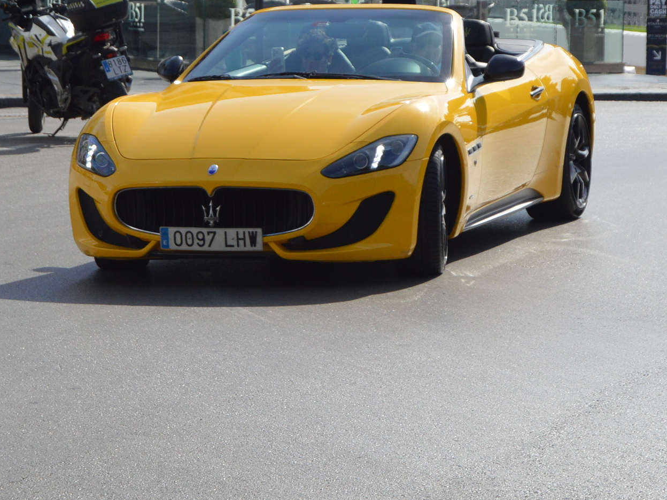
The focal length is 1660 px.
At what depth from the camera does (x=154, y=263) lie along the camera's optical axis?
881cm

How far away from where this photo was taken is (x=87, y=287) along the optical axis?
805 cm

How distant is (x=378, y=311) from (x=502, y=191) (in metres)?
2.05

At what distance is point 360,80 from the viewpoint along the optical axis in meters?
8.76

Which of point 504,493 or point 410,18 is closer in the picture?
point 504,493

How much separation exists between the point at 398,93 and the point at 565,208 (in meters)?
2.31

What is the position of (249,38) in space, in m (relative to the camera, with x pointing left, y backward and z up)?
(0.48, -9.40, 1.20)

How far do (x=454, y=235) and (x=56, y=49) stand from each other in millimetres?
7758

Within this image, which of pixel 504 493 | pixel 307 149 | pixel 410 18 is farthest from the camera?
pixel 410 18

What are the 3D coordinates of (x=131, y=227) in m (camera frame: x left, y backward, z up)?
(0.95, -7.87, 0.11)

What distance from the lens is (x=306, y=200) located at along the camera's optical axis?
7.65m

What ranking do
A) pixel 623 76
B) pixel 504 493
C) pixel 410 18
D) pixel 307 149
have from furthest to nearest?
pixel 623 76
pixel 410 18
pixel 307 149
pixel 504 493

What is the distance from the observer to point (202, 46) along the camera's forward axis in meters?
23.3

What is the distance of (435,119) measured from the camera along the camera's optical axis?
806cm

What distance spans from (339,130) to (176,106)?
3.33 feet

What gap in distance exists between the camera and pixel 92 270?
28.1 ft

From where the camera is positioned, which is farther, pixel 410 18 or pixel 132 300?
pixel 410 18

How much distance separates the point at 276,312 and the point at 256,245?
0.44 meters

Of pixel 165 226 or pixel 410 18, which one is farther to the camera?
pixel 410 18

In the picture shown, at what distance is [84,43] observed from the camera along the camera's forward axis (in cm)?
1465

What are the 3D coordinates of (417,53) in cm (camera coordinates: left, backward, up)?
(-46, -901, 107)

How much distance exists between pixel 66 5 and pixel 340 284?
7580mm

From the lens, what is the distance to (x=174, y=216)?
307 inches
